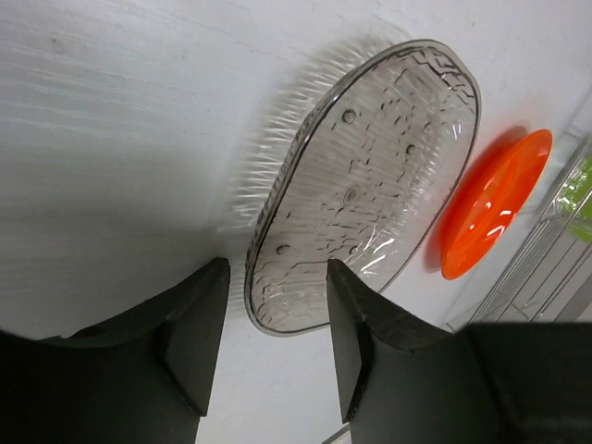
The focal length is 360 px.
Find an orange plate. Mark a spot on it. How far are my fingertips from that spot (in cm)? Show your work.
Where the fingertips would meet: at (275, 266), depth ~ 14.9 cm
Orange plate: at (490, 217), depth ~ 35.7 cm
Forward = object depth - fingertip depth = 35.7 - 14.9 = 20.8 cm
Right of the fingertips ~ 20.5 cm
Down from the fingertips ~ -2.4 cm
Total distance = sqrt(forward**2 + right**2 + down**2) = sqrt(20.8**2 + 20.5**2 + (-2.4)**2) = 29.3 cm
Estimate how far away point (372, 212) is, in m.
0.186
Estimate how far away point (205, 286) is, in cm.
11.3
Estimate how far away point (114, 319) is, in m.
0.085
